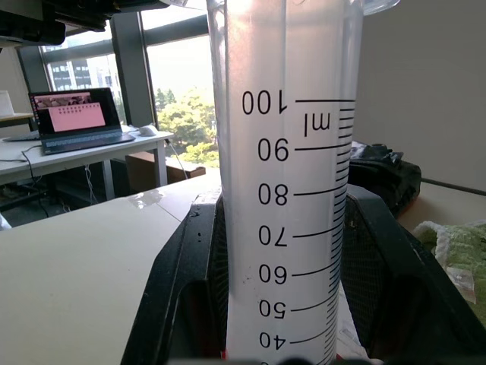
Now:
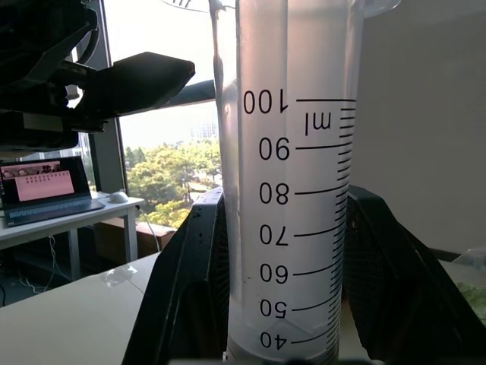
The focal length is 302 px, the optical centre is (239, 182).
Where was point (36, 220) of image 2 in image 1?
[70, 150]
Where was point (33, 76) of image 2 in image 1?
out of view
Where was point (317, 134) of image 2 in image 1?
moved
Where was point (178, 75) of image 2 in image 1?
out of view
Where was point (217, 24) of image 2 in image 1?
moved
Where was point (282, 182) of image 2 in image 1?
moved
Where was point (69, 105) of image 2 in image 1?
out of view
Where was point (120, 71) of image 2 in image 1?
out of view
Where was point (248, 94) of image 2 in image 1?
moved
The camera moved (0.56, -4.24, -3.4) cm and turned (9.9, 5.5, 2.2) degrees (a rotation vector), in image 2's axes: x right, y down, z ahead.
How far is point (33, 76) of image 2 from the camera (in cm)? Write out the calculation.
In image 1: out of view, so can't triangulate
Depth by eye ≈ 10.2 cm
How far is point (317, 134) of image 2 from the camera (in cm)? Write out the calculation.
In image 1: it moved, so can't triangulate
Depth by eye ≈ 6.4 cm
